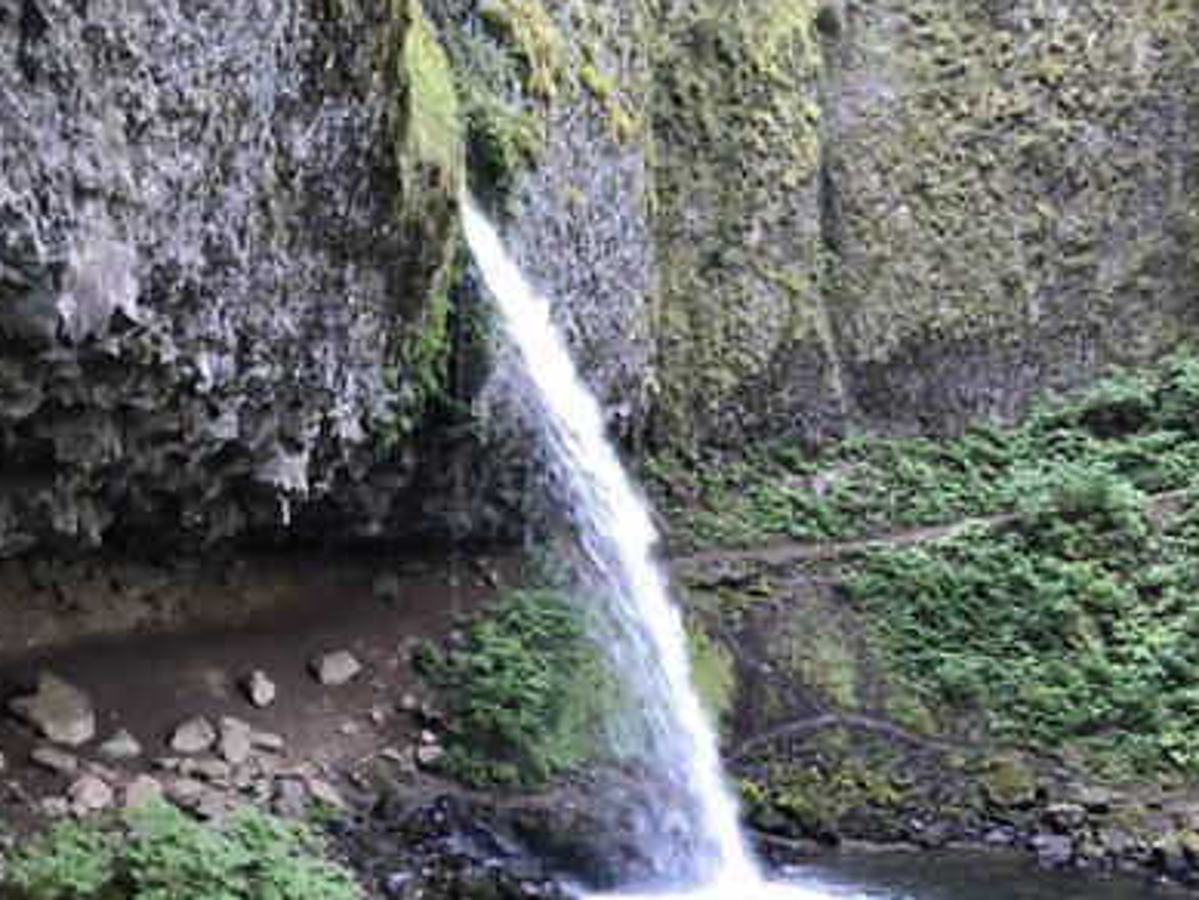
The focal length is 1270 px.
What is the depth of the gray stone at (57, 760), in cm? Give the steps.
Opposite edges: (31, 750), (77, 770)
Physical size ≈ 35.0 cm
Size in the image = sqrt((77 - 31)^2 + (770 - 750)^2) = 50 px
Distance = focal length * physical size / size in the image = 1270 * 35.0 / 50 = 889.0 cm
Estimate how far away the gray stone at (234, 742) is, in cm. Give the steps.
Opposite edges: (234, 717), (234, 766)
Physical size ≈ 39.5 cm
Size in the image = 766 - 717 = 49 px
Distance = focal length * physical size / size in the image = 1270 * 39.5 / 49 = 1023.8 cm
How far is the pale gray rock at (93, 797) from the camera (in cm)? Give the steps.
Opposite edges: (65, 794), (115, 794)
Physical size ≈ 33.4 cm
Size in the image = 115 - 65 = 50 px
Distance = focal length * physical size / size in the image = 1270 * 33.4 / 50 = 848.4 cm
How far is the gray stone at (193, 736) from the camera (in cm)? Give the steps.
Opposite edges: (169, 737), (218, 736)
Physical size ≈ 38.3 cm
Size in the image = sqrt((218 - 169)^2 + (737 - 736)^2) = 49 px
Distance = focal length * physical size / size in the image = 1270 * 38.3 / 49 = 992.7 cm
